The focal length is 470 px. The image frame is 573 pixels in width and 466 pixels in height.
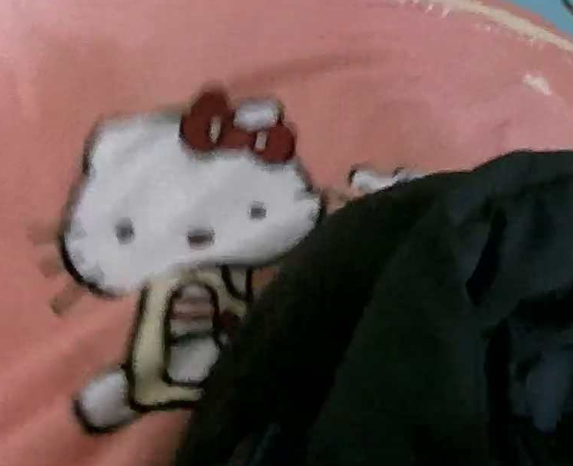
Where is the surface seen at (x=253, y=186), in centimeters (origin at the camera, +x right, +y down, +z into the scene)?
(-1.9, -2.6, 26.1)

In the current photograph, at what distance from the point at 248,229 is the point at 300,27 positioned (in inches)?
8.67

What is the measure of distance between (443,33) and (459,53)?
0.111 ft

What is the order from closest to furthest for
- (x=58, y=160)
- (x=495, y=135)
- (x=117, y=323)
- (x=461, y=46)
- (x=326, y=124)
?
(x=117, y=323) < (x=58, y=160) < (x=326, y=124) < (x=495, y=135) < (x=461, y=46)

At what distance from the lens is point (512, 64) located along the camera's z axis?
0.457m

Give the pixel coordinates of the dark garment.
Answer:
(475, 339)

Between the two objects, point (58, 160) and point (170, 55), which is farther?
point (170, 55)

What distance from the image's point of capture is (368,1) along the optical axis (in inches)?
17.33

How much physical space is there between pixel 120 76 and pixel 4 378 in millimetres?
205

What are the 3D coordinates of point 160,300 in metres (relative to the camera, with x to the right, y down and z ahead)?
(-0.058, 0.029, 0.207)

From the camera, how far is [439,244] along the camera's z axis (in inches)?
4.67

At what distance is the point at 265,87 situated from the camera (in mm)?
317

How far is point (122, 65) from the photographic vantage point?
30.1cm

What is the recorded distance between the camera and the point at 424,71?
1.260 feet

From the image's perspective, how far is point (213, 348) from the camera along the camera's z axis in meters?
0.200

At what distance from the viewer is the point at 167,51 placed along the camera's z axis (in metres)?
0.320

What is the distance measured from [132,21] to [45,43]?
0.236 ft

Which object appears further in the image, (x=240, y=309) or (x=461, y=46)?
(x=461, y=46)
